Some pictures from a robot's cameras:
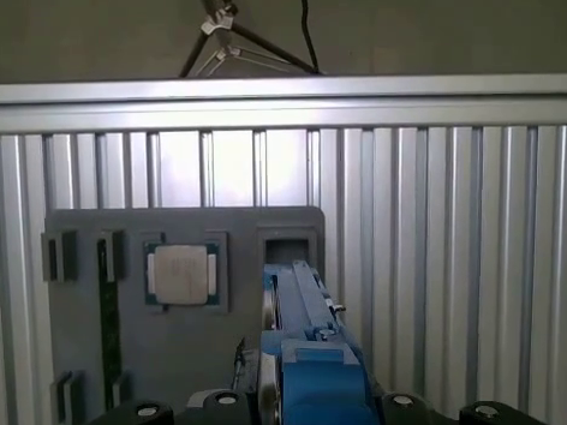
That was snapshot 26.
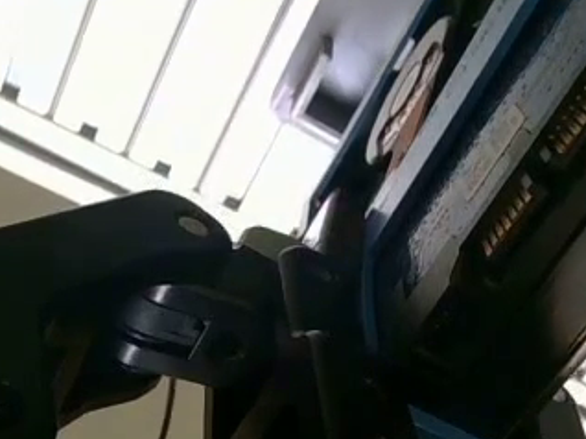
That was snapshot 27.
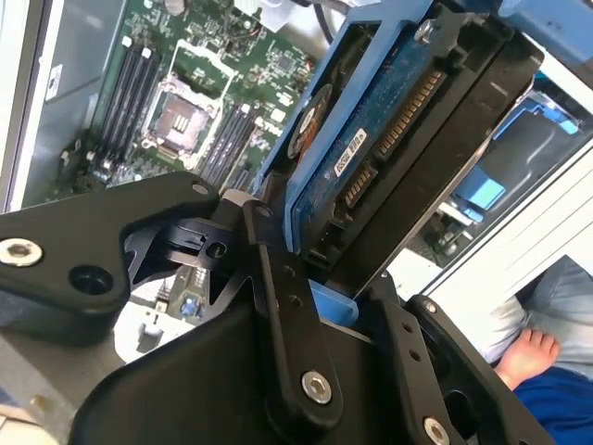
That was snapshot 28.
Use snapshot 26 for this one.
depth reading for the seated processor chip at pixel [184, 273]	33 cm
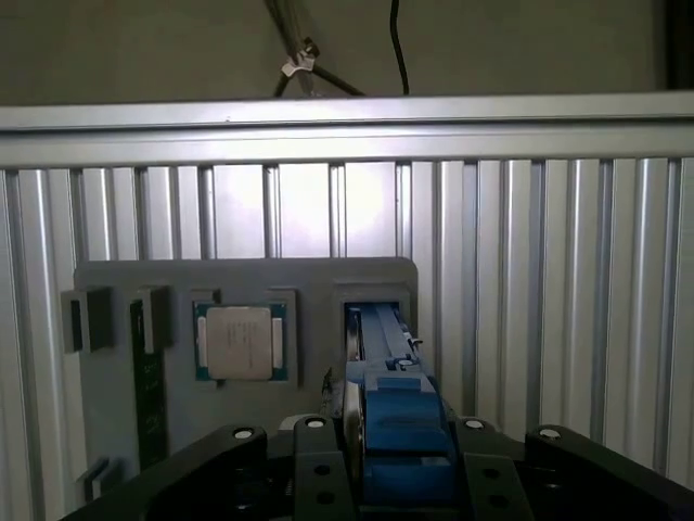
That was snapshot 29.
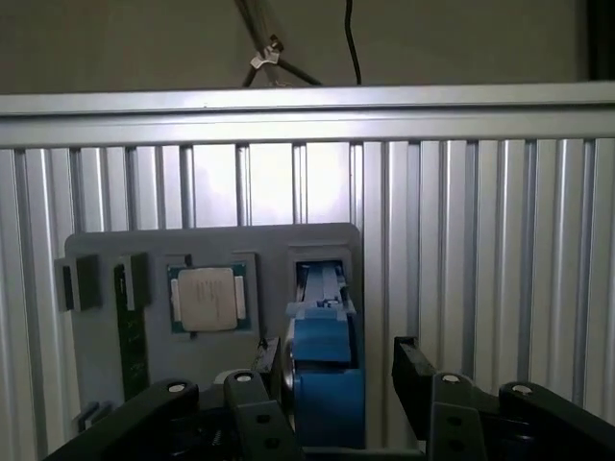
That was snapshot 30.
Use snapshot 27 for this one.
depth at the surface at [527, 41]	12 cm
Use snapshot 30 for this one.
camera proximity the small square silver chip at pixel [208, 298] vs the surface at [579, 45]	the small square silver chip at pixel [208, 298]
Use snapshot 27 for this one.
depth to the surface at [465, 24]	16 cm
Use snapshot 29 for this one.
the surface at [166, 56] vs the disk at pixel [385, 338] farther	the surface at [166, 56]
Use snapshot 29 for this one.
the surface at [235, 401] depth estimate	26 cm
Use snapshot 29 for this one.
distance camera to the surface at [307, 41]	75 cm
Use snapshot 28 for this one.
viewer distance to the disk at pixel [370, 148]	10 cm
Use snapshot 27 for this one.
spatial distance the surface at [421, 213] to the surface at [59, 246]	6 cm
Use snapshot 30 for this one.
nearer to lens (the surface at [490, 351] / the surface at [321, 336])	the surface at [321, 336]
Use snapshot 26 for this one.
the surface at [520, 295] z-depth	36 cm
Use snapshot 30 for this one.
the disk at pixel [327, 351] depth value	12 cm
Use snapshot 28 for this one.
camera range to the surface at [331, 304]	11 cm
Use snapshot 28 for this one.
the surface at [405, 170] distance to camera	10 cm
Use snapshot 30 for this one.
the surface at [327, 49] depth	102 cm
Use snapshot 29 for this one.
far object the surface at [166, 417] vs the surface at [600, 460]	the surface at [166, 417]
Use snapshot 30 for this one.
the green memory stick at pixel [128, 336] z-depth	25 cm
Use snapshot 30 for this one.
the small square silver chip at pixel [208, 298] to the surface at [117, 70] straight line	105 cm
